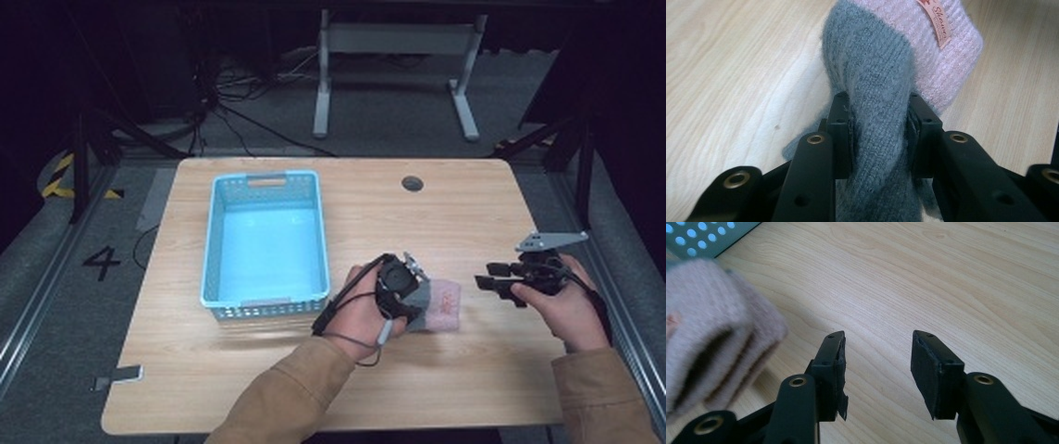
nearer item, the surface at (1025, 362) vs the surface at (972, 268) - The surface at (1025, 362).
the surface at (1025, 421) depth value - 5 cm.
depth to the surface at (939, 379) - 7 cm.
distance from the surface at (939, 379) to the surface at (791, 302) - 19 cm.
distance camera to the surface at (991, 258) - 23 cm.
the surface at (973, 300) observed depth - 20 cm.
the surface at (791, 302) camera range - 22 cm.
